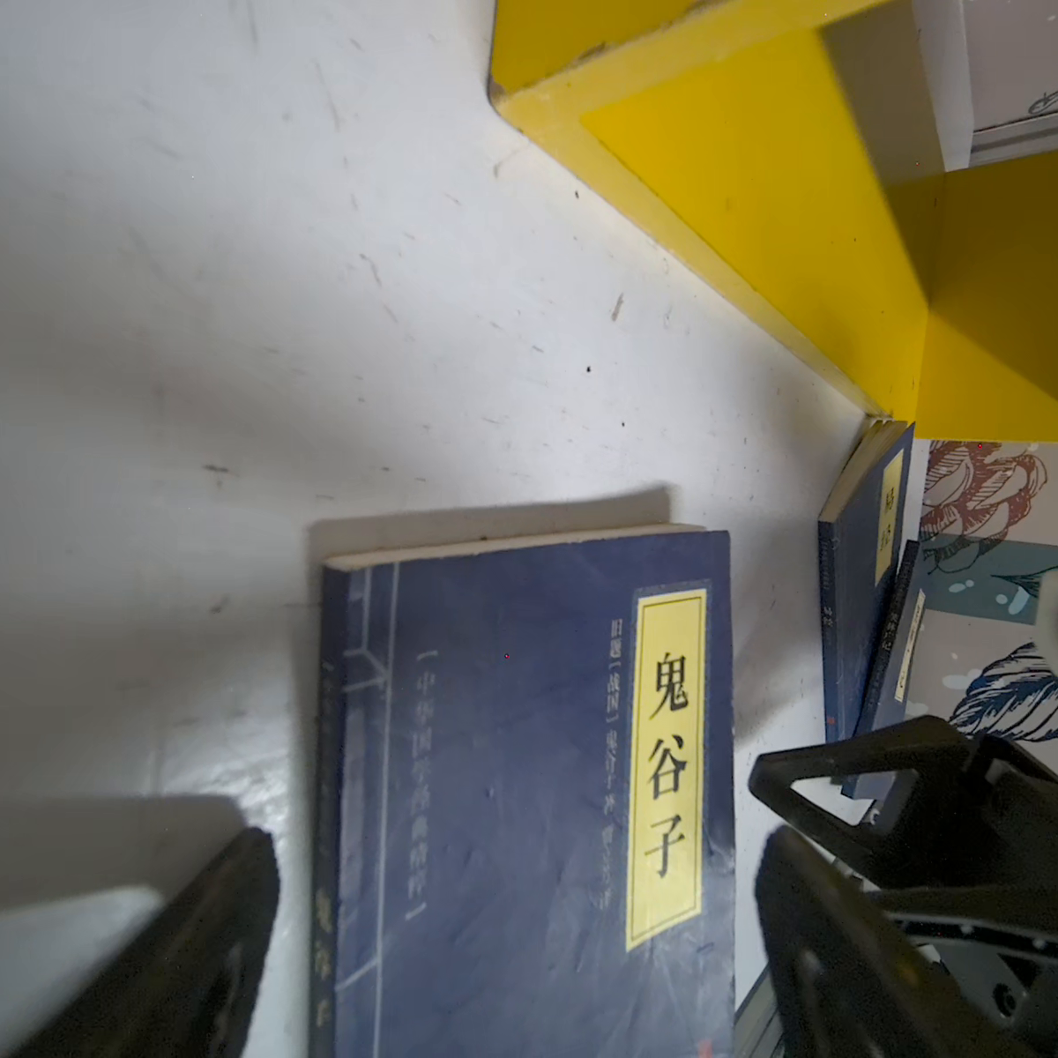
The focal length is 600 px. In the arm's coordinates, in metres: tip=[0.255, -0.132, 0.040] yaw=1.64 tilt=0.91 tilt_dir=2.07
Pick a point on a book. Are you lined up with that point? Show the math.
Book: at (525, 883)
Going straight down, the gripper lands at: (403, 798)
Offset right in the picture ≈ 0.032 m
Offset up in the picture ≈ -0.032 m
Picture right, in the arm's axes = (cos(yaw), sin(yaw)) = (cos(1.64), sin(1.64)) = (-0.069, 0.998)
Picture up, in the arm's axes = (-sin(yaw), cos(yaw)) = (-0.998, -0.069)
Move = offset right × picture right + offset up × picture up = 0.032 × (-0.069, 0.998) + (-0.032) × (-0.998, -0.069) = (0.030, 0.034) m
Goal = tip + move = (0.255, -0.132) + (0.030, 0.034) = (0.285, -0.098) m
Length of the move = √(0.030² + 0.034²) = 0.045 m
Lined up (within 0.02 m)? 0.045 ≥ 0.02, so no
